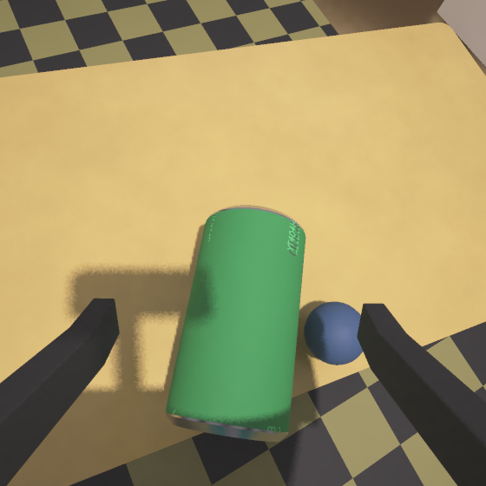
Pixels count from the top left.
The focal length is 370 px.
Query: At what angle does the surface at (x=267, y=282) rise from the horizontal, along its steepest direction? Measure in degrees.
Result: 12
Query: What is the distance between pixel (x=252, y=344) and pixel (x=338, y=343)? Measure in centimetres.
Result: 6.4
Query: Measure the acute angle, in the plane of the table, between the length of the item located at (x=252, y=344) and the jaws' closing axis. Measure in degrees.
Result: 82
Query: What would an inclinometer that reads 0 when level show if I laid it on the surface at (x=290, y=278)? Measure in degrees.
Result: 39
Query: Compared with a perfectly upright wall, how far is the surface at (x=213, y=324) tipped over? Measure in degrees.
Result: 59
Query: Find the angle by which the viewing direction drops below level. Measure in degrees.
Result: 66
